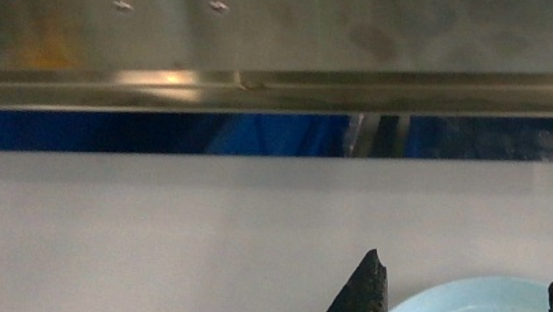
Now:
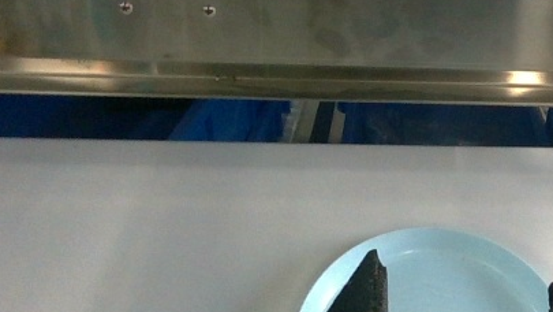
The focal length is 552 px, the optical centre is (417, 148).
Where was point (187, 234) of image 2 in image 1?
[210, 273]
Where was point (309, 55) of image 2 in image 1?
[344, 59]
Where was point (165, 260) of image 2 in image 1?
[183, 306]
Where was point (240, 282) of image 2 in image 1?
out of view
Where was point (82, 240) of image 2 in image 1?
[95, 277]
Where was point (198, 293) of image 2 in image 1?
out of view
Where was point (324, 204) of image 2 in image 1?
[370, 237]
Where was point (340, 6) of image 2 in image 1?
out of view
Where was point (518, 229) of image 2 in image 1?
out of view
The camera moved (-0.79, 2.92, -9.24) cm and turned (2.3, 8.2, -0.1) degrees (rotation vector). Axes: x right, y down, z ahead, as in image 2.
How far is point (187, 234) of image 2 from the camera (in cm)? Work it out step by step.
Match in image 1: (210, 273)
Lens distortion: small
With the camera's turn undone = (210, 273) rotated by (-2.3, -8.2, 0.1) degrees = (111, 306)
Parallax in x = 111 − 187 = -76 px
Pixels from centre = 111 − 417 = -306 px
Depth = (focal length × move right − pixels from centre × move ahead) / parallax = (552 × (-0.79) − (-306) × (-9.24)) / (-76) = (-436.08 − 2827.44) / (-76) = -3263.52 / (-76) = 42.9 cm
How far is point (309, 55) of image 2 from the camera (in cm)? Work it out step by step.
Match in image 1: (344, 59)
Lens distortion: small
With the camera's turn undone = (344, 59) rotated by (-2.3, -8.2, 0.1) degrees = (262, 79)
Parallax in x = 262 − 309 = -47 px
Pixels from centre = 262 − 417 = -155 px
Depth = (focal length × move right − pixels from centre × move ahead) / parallax = (552 × (-0.79) − (-155) × (-9.24)) / (-47) = (-436.08 − 1432.2) / (-47) = -1868.28 / (-47) = 39.8 cm
